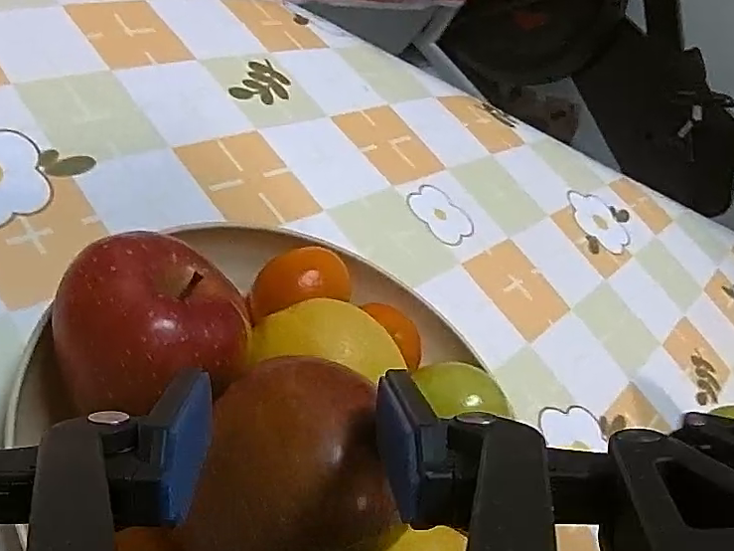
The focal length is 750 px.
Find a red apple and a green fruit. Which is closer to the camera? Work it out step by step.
Red apple: at (142, 308), depth ≈ 19.4 cm
Green fruit: at (456, 389), depth ≈ 24.6 cm
Depths: 19.4 < 24.6
Closer: red apple
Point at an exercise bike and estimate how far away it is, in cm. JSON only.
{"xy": [550, 16], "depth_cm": 135.8}
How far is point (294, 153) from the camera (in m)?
0.374
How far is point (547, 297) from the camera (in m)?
0.392
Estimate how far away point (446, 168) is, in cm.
42.9
